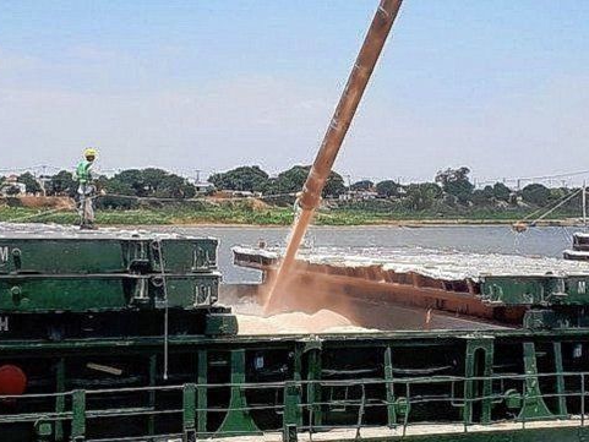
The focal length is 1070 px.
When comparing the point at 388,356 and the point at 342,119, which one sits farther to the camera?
the point at 342,119

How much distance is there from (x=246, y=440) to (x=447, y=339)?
290 cm

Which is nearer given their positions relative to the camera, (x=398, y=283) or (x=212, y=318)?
(x=212, y=318)

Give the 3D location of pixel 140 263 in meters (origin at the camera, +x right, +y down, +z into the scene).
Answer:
(-1.66, 0.46, 11.52)

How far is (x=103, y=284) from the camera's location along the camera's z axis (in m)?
11.4

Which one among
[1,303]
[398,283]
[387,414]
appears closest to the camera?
[1,303]

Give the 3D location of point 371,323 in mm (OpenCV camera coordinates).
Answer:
(1248, 1664, 17243)

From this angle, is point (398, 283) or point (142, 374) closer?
point (142, 374)

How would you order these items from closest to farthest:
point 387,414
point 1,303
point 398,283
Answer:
point 1,303, point 387,414, point 398,283

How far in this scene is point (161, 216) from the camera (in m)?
66.7

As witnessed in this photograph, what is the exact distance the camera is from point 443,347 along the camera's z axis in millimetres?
13338

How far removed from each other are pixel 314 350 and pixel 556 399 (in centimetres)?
340

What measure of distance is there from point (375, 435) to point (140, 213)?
1995 inches

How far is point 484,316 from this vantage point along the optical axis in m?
14.4

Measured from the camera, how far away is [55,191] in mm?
34892

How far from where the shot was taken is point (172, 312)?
11828 mm

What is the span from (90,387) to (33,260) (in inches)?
65.3

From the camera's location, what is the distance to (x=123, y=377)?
12028mm

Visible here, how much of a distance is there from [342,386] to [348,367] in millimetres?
283

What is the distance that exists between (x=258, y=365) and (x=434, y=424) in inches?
96.4

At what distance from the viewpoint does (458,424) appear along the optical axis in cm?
1322

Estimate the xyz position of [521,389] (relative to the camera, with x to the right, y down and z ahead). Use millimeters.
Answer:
(2883, 2151, 13528)

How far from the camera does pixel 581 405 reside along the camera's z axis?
13.6m
